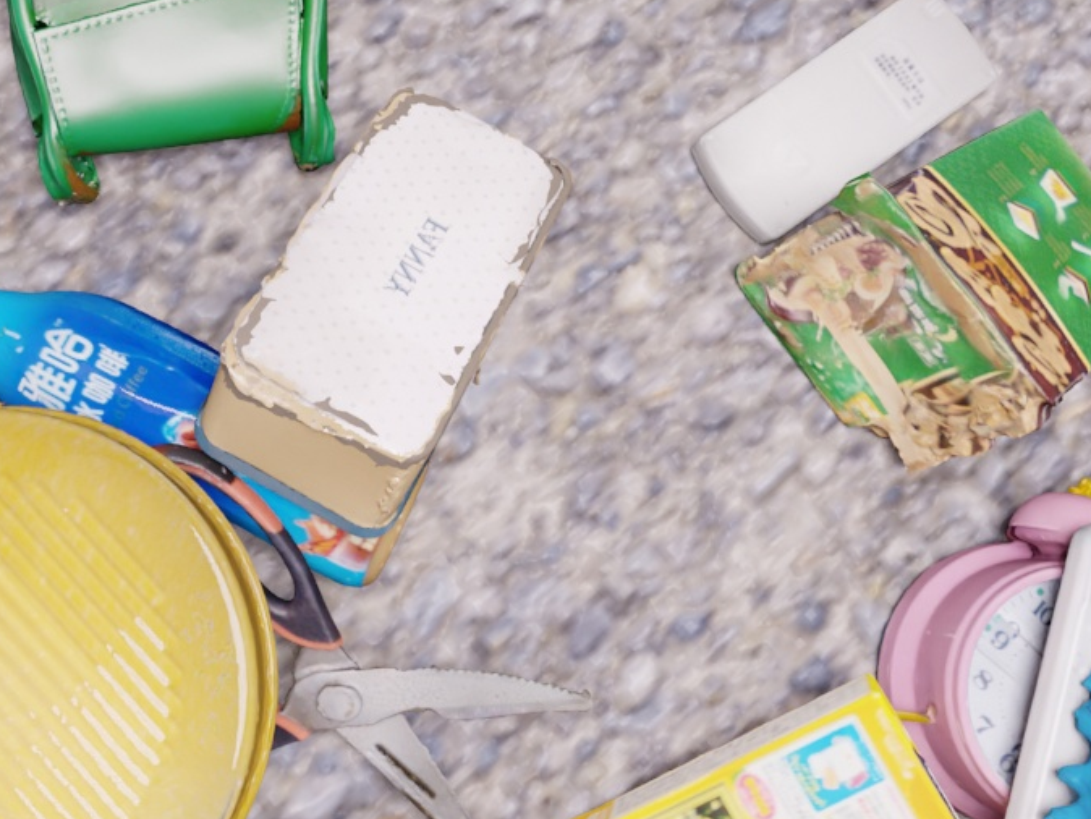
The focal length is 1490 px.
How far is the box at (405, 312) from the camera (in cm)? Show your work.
Edges: (476, 116), (277, 491)
Actual span ≈ 16.2 cm
Span in the image = √((476 - 277)² + (491 - 116)²) = 425 px
Depth = focal length · actual span / span in the image = 1490 · 16.2 / 425 = 56.8 cm
